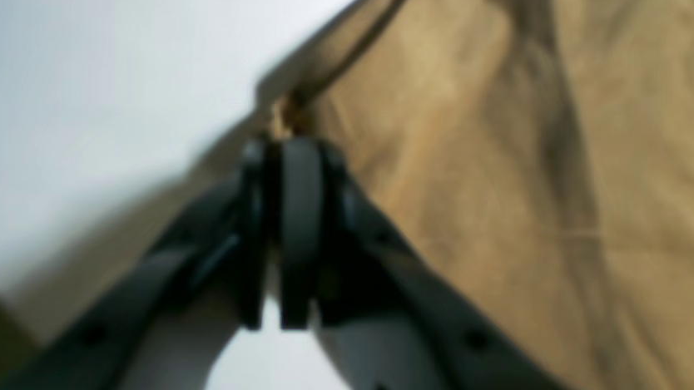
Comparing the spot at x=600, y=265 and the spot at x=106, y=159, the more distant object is the spot at x=600, y=265.
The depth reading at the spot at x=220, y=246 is 83 millimetres.
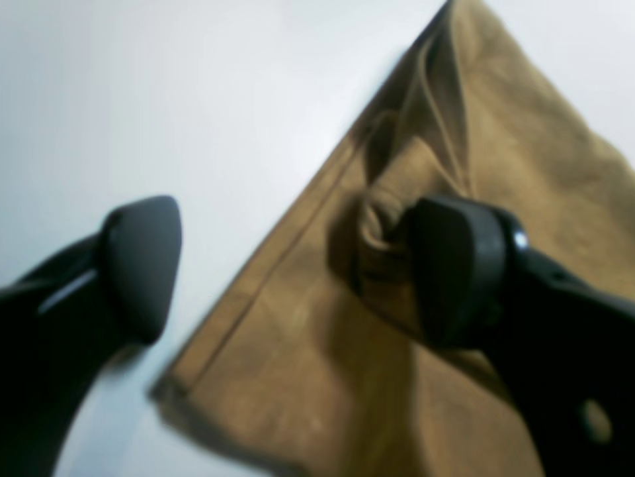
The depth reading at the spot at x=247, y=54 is 134 millimetres.
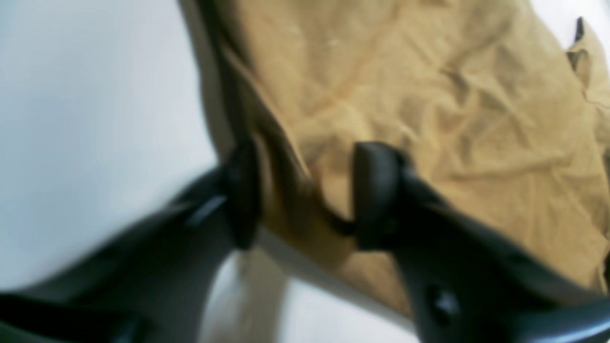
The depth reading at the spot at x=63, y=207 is 98 millimetres.
